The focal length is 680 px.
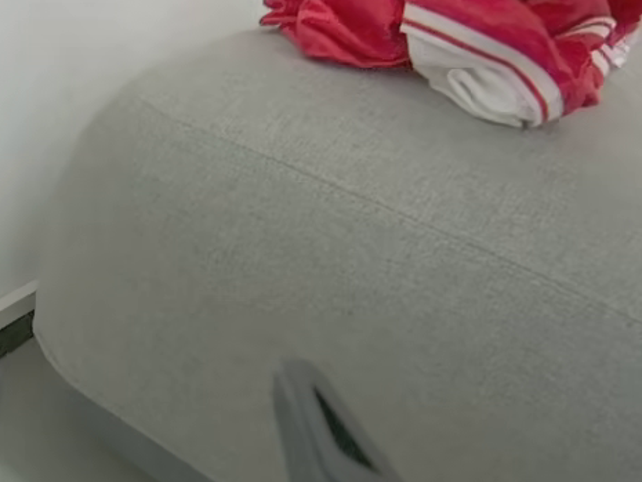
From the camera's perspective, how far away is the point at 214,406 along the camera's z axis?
43.5cm

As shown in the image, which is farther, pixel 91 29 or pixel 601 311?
pixel 91 29

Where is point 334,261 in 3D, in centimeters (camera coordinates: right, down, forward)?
(0.6, 1.2, 38.8)

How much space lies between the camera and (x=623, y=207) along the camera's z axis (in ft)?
1.362

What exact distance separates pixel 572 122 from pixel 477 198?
11.7cm

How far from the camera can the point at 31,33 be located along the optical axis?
0.505 meters

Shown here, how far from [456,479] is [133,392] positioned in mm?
218

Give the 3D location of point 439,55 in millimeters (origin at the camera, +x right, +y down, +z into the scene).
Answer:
(66, -109, 458)

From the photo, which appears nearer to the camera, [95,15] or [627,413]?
[627,413]

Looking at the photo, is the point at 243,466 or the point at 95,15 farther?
the point at 95,15

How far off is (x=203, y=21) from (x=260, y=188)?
0.408 m

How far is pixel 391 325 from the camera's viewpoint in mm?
380

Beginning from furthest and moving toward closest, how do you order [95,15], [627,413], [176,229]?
[95,15] > [176,229] > [627,413]

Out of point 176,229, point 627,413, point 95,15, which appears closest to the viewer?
point 627,413

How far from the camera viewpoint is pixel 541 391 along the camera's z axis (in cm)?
36.3

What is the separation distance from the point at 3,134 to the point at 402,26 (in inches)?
11.99

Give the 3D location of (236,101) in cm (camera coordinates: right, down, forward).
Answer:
(-5.2, -8.6, 43.5)

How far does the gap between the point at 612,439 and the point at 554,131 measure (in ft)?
0.621

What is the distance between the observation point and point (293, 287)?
39.4 centimetres

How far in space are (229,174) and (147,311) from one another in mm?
106

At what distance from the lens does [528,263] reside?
0.379 meters

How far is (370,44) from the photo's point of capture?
479mm

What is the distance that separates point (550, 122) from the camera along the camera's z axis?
473 mm
